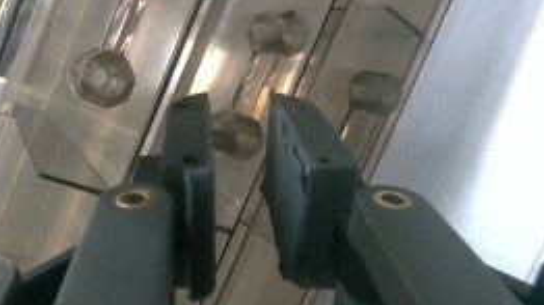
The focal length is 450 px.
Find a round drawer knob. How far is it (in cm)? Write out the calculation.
Location: (235, 137)
Edge pixels: (237, 113), (237, 158)
Apparent size = 158 - 113 = 45 px
Physical size ~ 1.0 cm
Depth = focal length * physical size / apparent size = 450 * 1.0 / 45 = 10.0 cm
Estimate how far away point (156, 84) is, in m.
0.10
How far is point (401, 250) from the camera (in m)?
0.07
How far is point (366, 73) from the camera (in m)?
0.12
